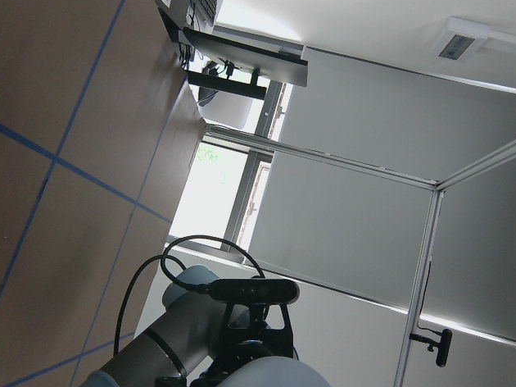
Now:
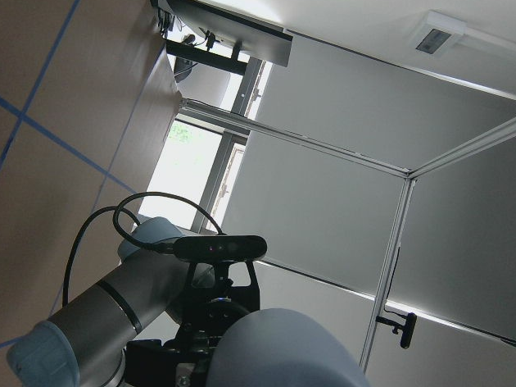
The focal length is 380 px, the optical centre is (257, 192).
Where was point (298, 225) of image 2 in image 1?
[327, 241]
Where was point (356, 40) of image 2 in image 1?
[377, 52]
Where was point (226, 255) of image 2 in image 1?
moved
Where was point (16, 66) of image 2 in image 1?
[49, 114]
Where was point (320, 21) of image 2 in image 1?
[339, 36]
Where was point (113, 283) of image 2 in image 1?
moved
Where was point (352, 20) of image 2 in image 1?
[371, 33]
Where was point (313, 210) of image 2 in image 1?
[341, 224]
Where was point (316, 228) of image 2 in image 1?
[346, 242]
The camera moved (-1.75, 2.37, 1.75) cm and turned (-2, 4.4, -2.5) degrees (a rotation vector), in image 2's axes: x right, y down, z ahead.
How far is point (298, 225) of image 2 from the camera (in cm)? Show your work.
In image 1: (327, 241)
Lens distortion: small
With the camera's turn undone = (327, 241) rotated by (2, -4.4, 2.5) degrees = (295, 229)
Shift in y = 229 - 225 = 4 px, too small to triangulate
Estimated depth ≈ 241.4 cm
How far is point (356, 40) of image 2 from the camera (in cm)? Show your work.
In image 1: (377, 52)
Lens distortion: small
With the camera's turn undone = (377, 52) rotated by (2, -4.4, 2.5) degrees = (353, 45)
Shift in y = 45 - 40 = 5 px, too small to triangulate
Estimated depth ≈ 262.6 cm
